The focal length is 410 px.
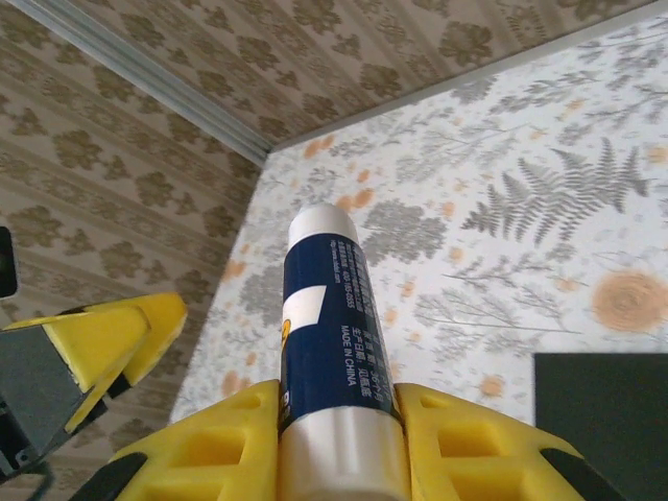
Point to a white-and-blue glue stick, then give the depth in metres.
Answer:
[325, 324], 0.089 metres

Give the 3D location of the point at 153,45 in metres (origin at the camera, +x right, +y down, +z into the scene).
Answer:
(-0.310, -0.346, 0.682)

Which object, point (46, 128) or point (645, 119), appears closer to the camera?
point (645, 119)

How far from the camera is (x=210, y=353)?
0.674 m

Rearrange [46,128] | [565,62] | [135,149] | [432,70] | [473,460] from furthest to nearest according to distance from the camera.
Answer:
1. [135,149]
2. [46,128]
3. [432,70]
4. [565,62]
5. [473,460]

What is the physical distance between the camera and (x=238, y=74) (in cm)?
69.4

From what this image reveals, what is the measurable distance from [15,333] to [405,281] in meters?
0.344

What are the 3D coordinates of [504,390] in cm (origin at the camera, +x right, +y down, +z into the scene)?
(13.5, 11.3, 32.5)

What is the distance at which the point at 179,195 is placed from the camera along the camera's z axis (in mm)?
779

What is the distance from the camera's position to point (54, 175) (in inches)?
25.38

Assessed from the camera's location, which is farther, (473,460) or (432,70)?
(432,70)

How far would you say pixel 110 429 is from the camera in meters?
0.686

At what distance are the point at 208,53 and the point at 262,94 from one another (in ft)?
0.358

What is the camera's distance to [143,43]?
683 millimetres

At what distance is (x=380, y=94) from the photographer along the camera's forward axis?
25.02 inches

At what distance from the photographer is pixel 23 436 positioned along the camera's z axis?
186 mm

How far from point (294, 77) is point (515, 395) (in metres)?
0.559

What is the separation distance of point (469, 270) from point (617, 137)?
169mm
